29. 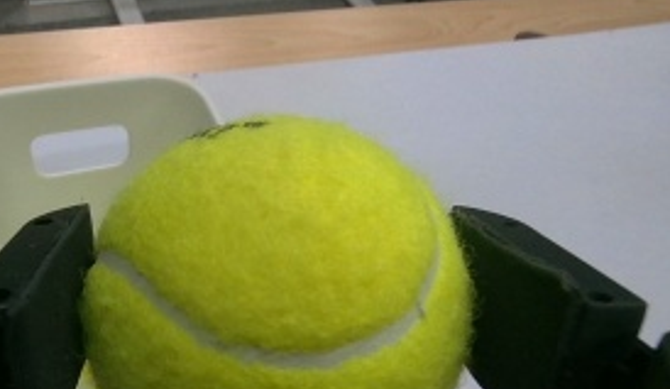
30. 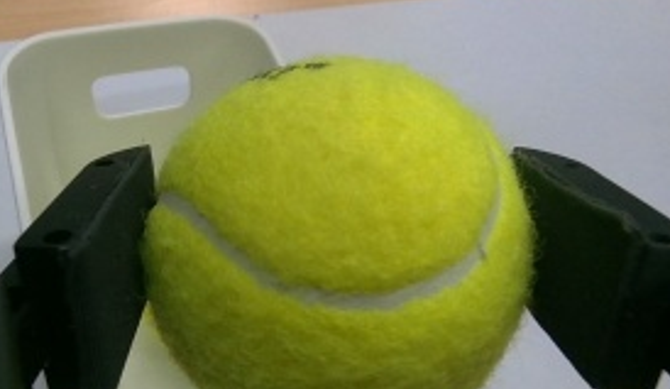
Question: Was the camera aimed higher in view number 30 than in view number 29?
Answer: No.

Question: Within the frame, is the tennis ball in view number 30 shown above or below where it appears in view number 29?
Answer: Above.

